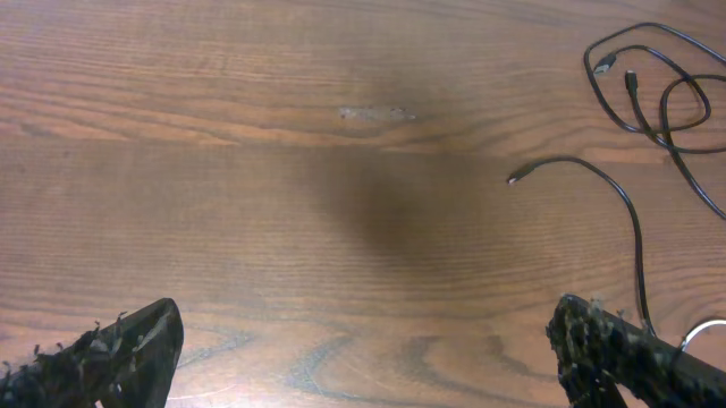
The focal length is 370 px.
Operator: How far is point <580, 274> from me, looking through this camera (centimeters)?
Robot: 35.7 cm
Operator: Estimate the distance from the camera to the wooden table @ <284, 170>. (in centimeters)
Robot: 36.3 cm
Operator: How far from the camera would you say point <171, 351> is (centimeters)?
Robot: 9.0 cm
